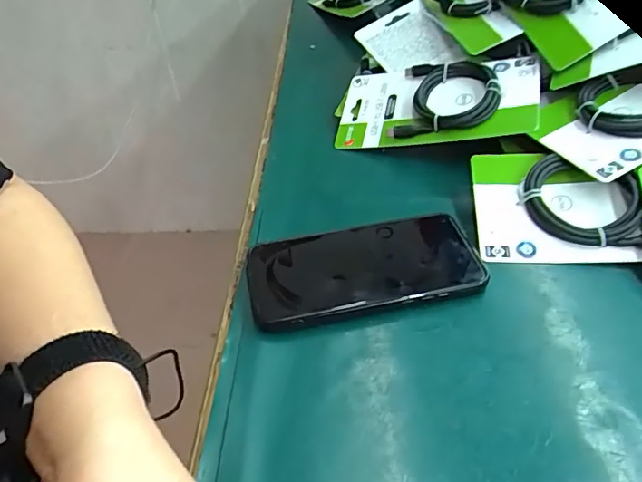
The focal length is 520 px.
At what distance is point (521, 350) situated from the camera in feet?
1.04

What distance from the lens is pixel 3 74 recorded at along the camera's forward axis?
4.182 feet

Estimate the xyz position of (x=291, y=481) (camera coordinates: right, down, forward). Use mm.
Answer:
(-15, 122, 262)

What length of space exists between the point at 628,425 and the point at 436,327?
0.12 meters

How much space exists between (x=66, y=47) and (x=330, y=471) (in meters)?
1.29

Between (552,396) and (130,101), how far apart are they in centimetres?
127.2

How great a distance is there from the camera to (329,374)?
30.7cm

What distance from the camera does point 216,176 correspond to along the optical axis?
1.49 metres

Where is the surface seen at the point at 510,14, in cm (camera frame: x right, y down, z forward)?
(18.8, -22.5, 51.1)

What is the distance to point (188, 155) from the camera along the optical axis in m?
1.43

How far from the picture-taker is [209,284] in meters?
1.40

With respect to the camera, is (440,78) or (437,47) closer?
(440,78)

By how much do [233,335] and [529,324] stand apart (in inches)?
7.47

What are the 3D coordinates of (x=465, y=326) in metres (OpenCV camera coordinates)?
(0.093, 0.055, 0.332)

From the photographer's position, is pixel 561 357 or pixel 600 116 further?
pixel 600 116

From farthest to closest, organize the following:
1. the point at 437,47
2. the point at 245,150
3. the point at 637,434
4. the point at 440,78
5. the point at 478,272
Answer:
1. the point at 245,150
2. the point at 437,47
3. the point at 440,78
4. the point at 478,272
5. the point at 637,434

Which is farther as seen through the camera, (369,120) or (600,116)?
(369,120)

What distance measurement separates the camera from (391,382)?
30.2 centimetres

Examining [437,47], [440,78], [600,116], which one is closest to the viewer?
[600,116]

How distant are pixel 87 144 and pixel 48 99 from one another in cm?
14.5

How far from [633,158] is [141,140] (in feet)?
4.15

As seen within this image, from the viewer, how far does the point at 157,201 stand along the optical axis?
1546 mm

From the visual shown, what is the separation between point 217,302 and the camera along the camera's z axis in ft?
4.53
